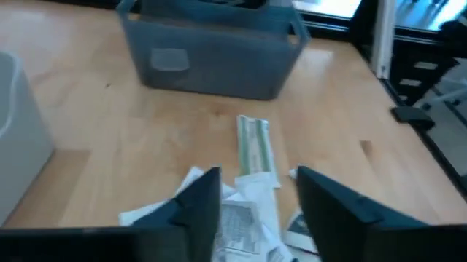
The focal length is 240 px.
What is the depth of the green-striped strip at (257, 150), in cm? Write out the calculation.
Actual span ≈ 3.3 cm
Opposite edges: (239, 152), (271, 150)
Span in the image = √((271 - 239)² + (152 - 150)²) = 32 px
Depth = focal length × actual span / span in the image = 240 × 3.3 / 32 = 24.8 cm
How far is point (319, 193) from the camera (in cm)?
8.3
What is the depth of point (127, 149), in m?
0.220
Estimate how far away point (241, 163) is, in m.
0.228
